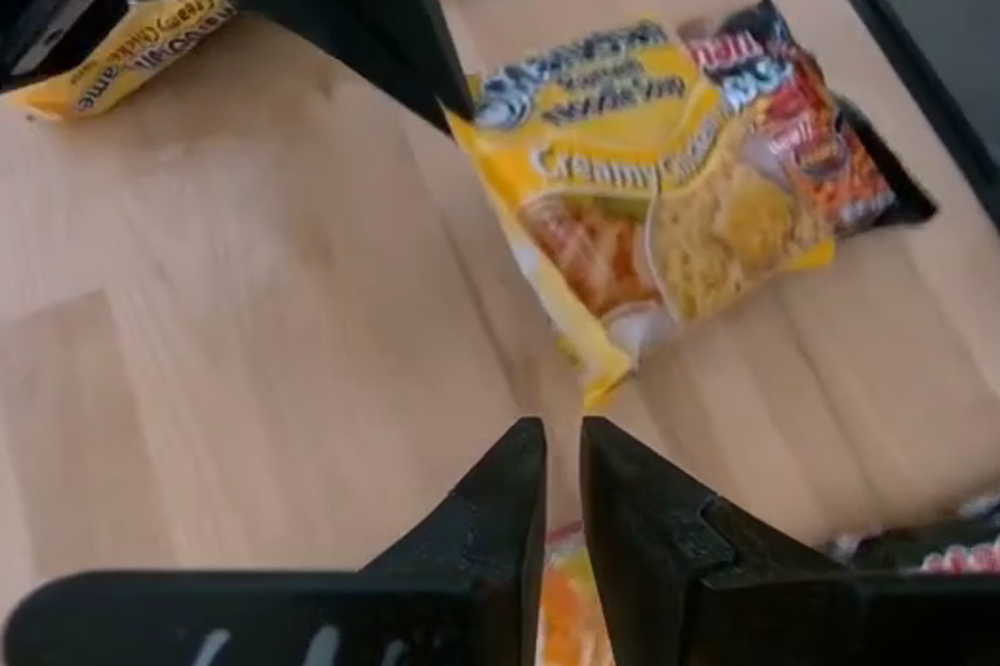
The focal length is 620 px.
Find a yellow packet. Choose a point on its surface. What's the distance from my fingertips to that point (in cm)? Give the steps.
Where the fingertips would meet: pixel (568, 454), depth ≈ 11.0 cm
Yellow packet: pixel (655, 214), depth ≈ 17.3 cm
Forward = object depth - fingertip depth = 17.3 - 11.0 = 6.3 cm
Right of the fingertips ≈ 3.0 cm
Down from the fingertips ≈ -5.6 cm
Total distance = √(forward² + right² + down²) = √(6.3² + 3.0² + (-5.6)²) = 8.9 cm
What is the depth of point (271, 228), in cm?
26.5
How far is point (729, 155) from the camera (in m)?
0.19
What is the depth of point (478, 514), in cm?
7.0
